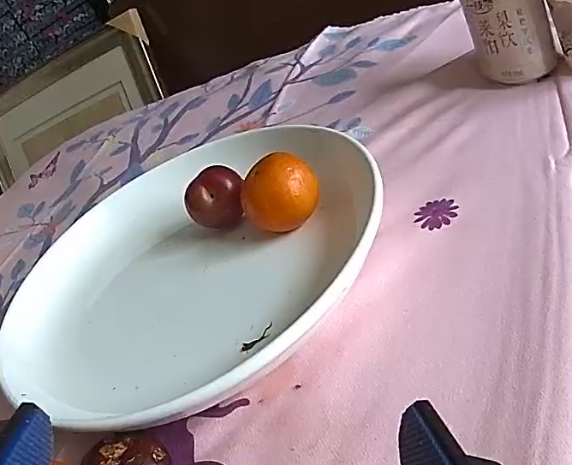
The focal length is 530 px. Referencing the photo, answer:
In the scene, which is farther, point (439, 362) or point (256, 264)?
point (256, 264)

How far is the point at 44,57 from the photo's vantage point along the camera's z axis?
138.7 centimetres

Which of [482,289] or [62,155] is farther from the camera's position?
[62,155]

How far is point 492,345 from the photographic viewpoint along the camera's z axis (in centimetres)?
20.2

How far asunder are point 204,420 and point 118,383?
60 mm

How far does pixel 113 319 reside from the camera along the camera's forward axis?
0.317 m

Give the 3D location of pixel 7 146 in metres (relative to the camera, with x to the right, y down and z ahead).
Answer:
(-0.812, -0.268, 1.388)

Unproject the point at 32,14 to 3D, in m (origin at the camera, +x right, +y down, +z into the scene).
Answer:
(-0.707, -0.643, 1.304)

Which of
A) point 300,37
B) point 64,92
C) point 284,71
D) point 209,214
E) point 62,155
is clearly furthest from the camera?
point 64,92

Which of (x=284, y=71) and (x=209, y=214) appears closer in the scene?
(x=209, y=214)

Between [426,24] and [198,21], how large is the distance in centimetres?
79.6

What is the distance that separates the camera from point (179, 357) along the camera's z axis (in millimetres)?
263

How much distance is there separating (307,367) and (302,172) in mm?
113

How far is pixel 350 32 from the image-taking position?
0.582m

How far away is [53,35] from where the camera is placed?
1.338 m

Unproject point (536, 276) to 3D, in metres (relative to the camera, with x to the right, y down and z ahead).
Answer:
(0.113, 0.018, 0.219)

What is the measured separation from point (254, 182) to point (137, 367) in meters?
0.122

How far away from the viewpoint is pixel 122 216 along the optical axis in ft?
1.295

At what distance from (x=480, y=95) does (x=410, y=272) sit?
0.603 ft

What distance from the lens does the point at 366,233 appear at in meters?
0.235

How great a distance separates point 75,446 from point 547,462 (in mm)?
226

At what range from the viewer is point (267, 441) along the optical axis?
0.211 meters

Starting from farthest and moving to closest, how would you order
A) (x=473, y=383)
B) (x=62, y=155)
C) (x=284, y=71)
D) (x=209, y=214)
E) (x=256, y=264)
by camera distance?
1. (x=62, y=155)
2. (x=284, y=71)
3. (x=209, y=214)
4. (x=256, y=264)
5. (x=473, y=383)
